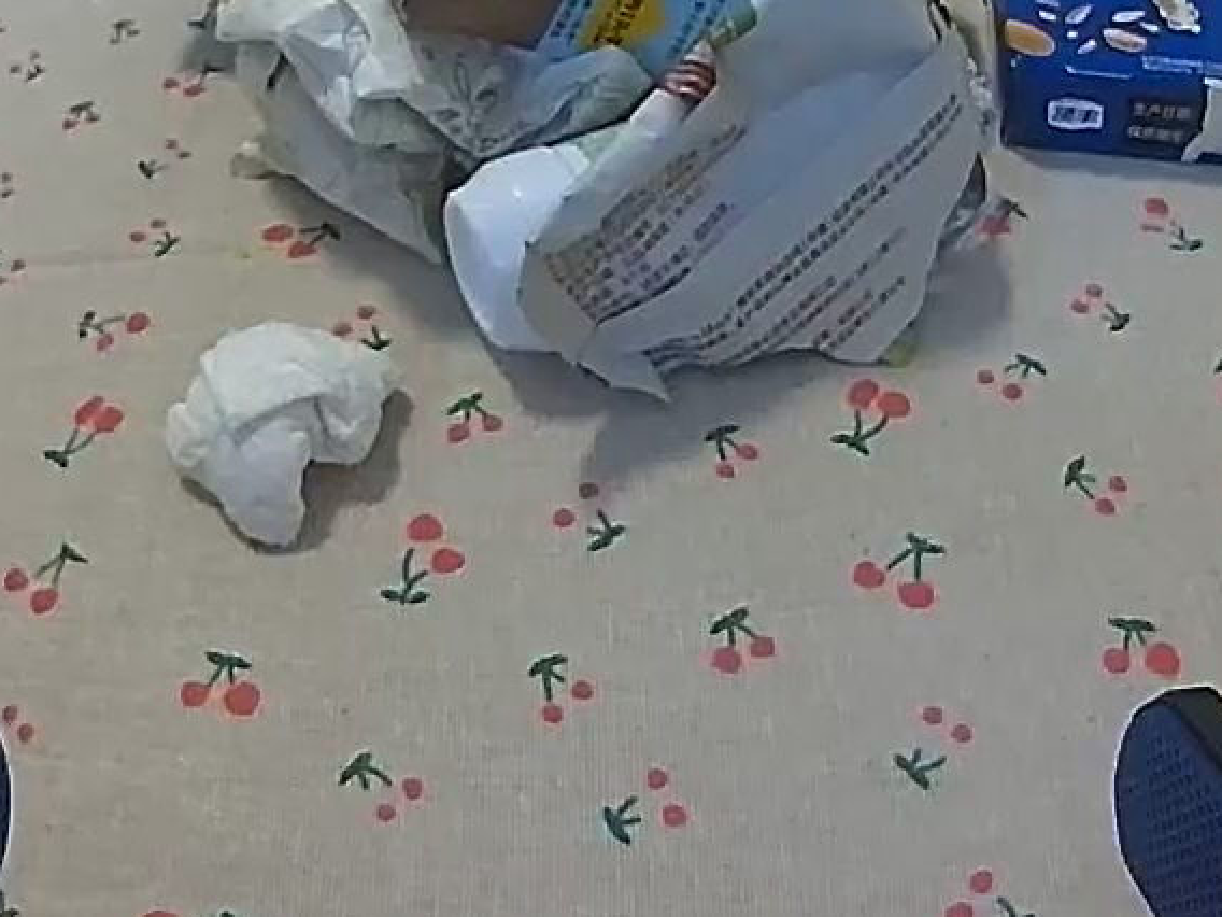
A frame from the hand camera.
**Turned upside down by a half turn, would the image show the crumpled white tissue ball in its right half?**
yes

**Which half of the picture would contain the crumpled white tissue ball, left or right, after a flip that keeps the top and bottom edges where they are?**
right

